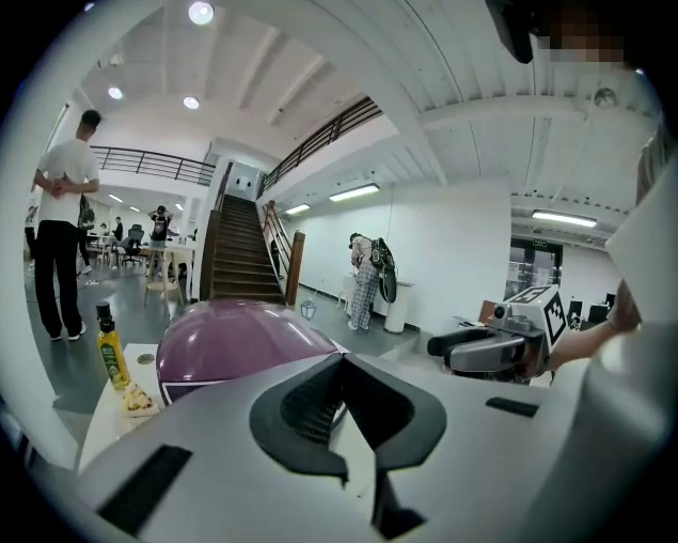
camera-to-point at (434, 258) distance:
2.32 m
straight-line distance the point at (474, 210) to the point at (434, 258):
0.96 m
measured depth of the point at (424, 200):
2.45 m
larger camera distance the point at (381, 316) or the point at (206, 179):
The point at (206, 179)
